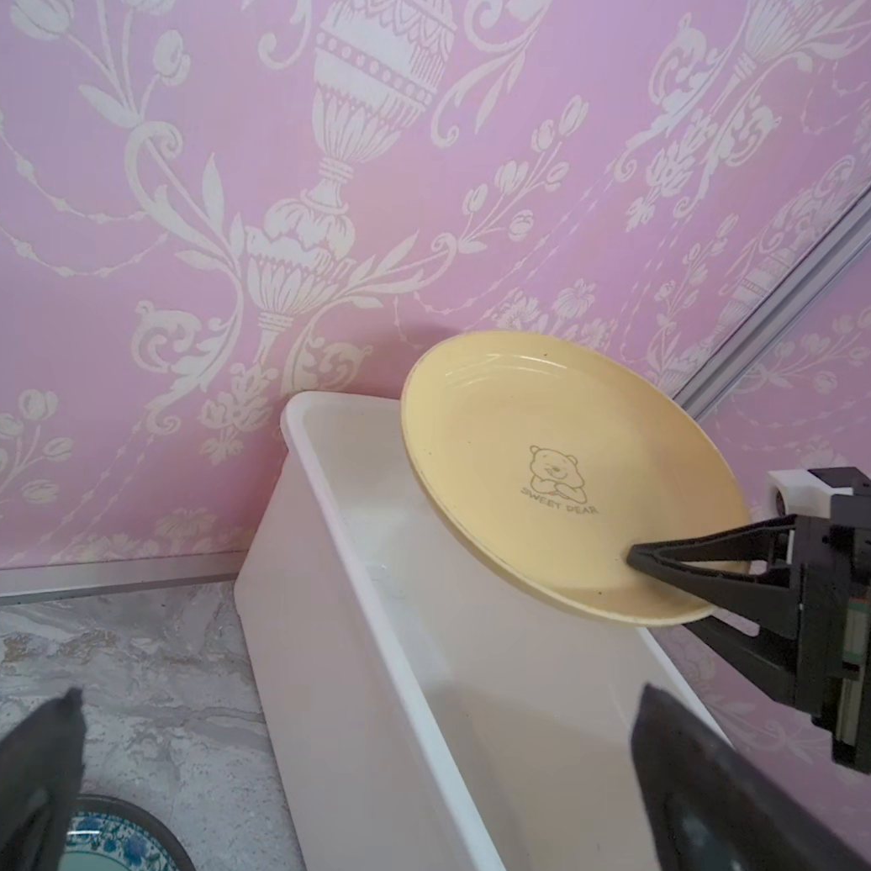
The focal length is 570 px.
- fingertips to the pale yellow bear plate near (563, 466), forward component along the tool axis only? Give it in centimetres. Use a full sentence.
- Measured along the approach axis, the fingertips are short of the pale yellow bear plate near (563, 466) by 22.9 centimetres.
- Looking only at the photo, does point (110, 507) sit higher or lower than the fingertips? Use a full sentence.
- Point (110, 507) is higher in the photo.
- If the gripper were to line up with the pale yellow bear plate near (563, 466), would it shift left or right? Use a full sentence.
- To bring the tool in line with the pale yellow bear plate near (563, 466), nudge it right.
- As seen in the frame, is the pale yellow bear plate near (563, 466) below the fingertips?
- No.
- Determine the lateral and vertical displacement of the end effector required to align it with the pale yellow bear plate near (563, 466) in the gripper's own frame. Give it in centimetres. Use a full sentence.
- The alignment correction needed for the pale yellow bear plate near (563, 466) in the gripper's own frame is 12.9 centimetres right and 10.1 centimetres down.
